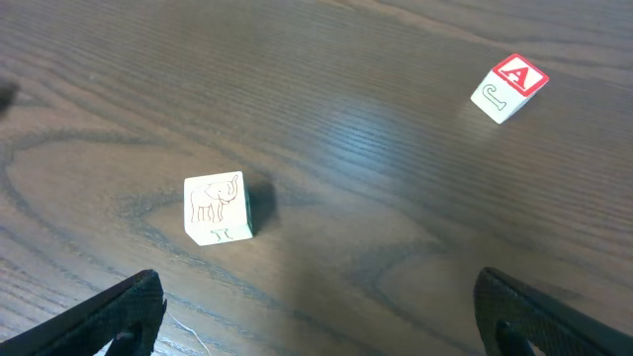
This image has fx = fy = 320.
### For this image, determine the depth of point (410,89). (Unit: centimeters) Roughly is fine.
24

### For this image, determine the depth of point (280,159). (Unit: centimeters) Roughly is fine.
21

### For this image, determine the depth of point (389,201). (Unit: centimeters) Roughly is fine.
20

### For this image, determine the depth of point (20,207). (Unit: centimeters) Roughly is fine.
18

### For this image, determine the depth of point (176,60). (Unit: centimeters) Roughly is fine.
24

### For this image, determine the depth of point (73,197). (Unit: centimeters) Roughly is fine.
19

